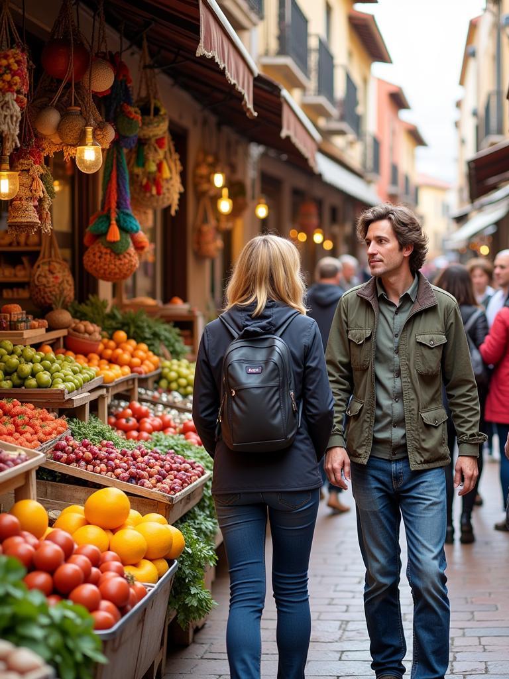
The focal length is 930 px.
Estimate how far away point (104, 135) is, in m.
5.488
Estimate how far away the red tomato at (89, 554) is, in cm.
346.1
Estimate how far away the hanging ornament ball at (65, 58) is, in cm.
519.1
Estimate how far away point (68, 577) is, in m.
3.148
